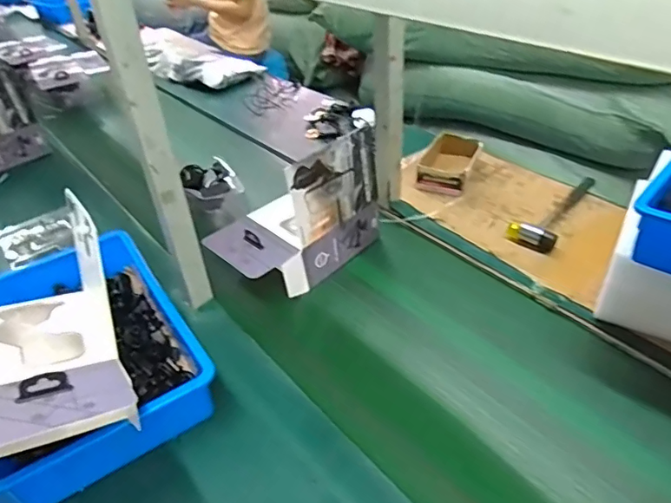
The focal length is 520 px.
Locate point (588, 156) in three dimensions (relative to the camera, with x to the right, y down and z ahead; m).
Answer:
(0.847, -0.317, 1.755)

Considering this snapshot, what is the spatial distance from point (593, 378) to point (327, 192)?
496mm

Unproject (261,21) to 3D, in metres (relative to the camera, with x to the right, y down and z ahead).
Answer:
(-0.352, -1.096, 2.480)

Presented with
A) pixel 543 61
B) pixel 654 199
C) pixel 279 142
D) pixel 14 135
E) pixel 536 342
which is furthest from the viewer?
pixel 543 61

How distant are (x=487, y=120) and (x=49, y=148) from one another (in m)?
1.52

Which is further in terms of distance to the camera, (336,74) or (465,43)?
(336,74)

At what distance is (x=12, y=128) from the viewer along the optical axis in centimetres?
132.7

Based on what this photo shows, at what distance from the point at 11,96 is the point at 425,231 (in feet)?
3.54

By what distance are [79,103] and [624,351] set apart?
1834 mm

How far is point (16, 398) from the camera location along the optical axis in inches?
19.15

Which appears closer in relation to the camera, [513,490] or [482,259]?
[513,490]

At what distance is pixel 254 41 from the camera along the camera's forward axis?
2.52 m

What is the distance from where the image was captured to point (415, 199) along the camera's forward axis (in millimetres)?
1106

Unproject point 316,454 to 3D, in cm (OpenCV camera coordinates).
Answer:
(-2.4, 25.6, 65.0)

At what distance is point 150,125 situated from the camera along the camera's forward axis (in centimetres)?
68.7

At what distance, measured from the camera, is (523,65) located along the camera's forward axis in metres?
1.86

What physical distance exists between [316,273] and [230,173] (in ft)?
1.17

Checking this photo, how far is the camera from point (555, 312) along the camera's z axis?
2.735 ft

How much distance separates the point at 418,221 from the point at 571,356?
0.39m

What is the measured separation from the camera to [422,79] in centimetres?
212.2

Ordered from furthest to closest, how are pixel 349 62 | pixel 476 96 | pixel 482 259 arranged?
pixel 349 62 > pixel 476 96 > pixel 482 259

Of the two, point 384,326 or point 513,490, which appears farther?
point 384,326

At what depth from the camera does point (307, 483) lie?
2.016 feet
